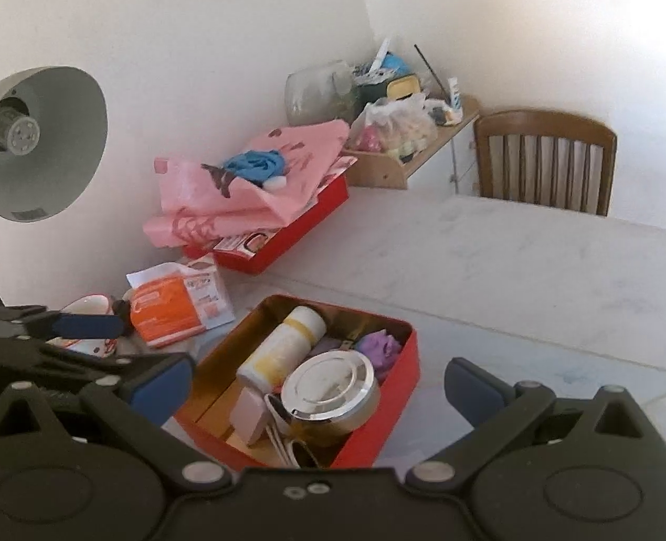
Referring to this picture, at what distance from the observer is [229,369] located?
0.407m

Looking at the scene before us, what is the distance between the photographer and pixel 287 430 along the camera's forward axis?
12.42 inches

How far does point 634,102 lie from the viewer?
80.6 cm

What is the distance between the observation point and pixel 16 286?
478 millimetres

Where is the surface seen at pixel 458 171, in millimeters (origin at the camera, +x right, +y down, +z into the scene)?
(344, -268, 1007)

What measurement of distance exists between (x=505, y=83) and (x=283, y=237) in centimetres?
90.2

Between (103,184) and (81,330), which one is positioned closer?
(81,330)

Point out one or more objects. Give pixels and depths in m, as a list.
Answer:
- wooden chair [546, 163]: 1.048 m
- grey desk lamp [37, 142]: 0.270 m
- red tin box [402, 357]: 0.329 m
- silver lid [331, 386]: 0.292 m
- pink block [247, 410]: 0.353 m

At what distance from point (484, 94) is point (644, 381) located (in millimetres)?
1061

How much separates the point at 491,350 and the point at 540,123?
90.1cm

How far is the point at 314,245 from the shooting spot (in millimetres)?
647

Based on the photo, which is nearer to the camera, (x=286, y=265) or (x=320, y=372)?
(x=320, y=372)

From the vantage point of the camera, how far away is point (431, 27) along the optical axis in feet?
3.434

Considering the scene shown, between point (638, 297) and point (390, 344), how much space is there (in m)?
0.331

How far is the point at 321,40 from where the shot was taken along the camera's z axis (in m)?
0.959

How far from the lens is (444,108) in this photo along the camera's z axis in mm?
978

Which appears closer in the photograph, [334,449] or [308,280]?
[334,449]

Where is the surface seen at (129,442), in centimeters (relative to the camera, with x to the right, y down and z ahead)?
(-3.7, 3.2, 6.0)
